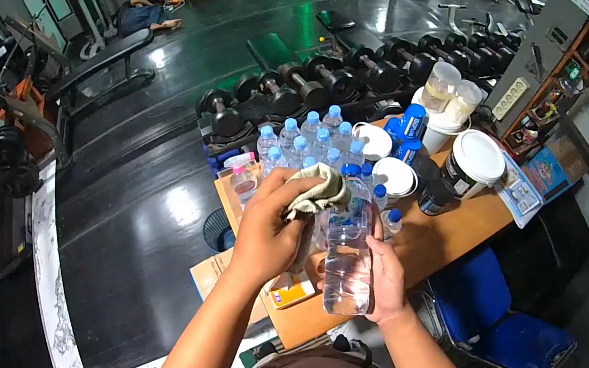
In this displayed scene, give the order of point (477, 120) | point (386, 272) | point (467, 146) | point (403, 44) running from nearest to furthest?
point (386, 272) → point (467, 146) → point (477, 120) → point (403, 44)

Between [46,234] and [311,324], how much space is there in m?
2.29

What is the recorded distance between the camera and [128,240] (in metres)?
1.67

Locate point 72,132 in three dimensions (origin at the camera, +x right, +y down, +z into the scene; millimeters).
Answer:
(-1975, -562, 2056)

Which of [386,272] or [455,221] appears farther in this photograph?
[455,221]

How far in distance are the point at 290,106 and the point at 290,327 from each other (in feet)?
2.38

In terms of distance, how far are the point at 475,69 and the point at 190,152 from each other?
183.8 centimetres

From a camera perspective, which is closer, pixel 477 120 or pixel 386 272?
pixel 386 272

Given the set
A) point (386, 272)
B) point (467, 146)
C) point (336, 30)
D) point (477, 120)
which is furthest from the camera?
point (336, 30)

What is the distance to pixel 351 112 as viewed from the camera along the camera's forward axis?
1.97 metres

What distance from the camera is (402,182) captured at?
0.84m

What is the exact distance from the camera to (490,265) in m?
1.16

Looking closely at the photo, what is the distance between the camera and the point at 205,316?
31.7cm

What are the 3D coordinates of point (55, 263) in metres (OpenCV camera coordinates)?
(-1.807, 0.487, 1.598)

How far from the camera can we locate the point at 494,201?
948mm

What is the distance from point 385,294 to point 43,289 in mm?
2385

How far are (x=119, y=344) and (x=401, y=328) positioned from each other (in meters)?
1.74

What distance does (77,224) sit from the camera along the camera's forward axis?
1742mm

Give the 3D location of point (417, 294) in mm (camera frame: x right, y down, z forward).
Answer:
(600, 519, 1258)

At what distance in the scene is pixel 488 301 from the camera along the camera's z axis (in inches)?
42.34

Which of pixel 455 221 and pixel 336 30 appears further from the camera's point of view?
pixel 336 30

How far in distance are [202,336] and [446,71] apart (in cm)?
88.2

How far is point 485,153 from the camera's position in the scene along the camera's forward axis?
807 millimetres
